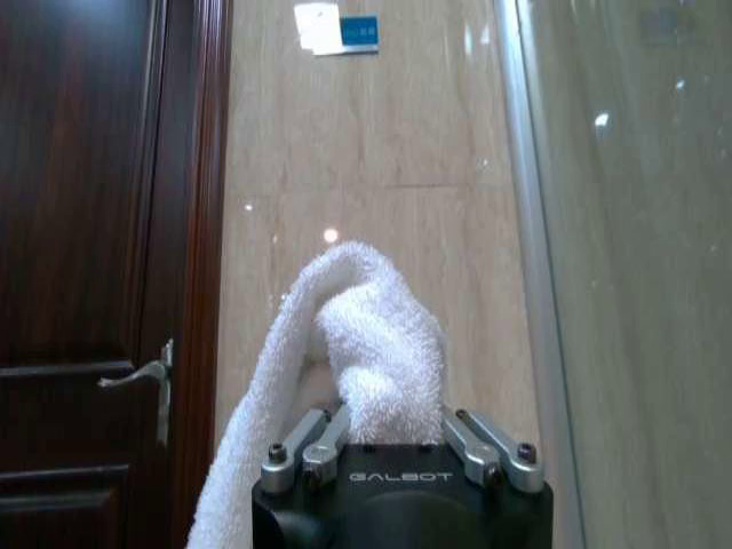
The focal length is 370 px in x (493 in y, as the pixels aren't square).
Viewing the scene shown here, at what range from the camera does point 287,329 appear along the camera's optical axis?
18.9cm

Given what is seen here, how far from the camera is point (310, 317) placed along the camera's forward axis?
189 mm

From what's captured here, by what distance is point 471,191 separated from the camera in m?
0.671

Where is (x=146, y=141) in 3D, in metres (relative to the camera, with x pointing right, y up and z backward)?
(-0.477, 0.225, -0.784)

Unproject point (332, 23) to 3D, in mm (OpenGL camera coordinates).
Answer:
(-75, 387, -733)

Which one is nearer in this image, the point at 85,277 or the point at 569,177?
the point at 569,177

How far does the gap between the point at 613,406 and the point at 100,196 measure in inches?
39.79

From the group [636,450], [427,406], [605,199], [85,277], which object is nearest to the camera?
[427,406]

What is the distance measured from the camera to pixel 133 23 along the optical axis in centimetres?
83.7

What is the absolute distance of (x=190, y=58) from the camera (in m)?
0.821

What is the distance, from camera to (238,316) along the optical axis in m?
0.618

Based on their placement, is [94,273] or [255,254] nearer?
[255,254]

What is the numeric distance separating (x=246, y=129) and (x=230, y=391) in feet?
1.172

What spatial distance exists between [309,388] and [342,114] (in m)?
0.575

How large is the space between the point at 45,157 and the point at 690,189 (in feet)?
4.218

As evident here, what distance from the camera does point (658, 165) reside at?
68.1 centimetres

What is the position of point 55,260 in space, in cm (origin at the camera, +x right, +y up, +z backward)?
(-63.4, 3.2, -73.6)

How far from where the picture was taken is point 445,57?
72.4 centimetres

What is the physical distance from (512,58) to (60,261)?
0.944m

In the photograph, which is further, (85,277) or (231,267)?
(85,277)

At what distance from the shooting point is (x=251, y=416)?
0.181m

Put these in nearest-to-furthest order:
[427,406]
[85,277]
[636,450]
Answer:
[427,406]
[636,450]
[85,277]

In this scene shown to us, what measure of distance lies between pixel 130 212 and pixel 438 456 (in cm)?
81.9
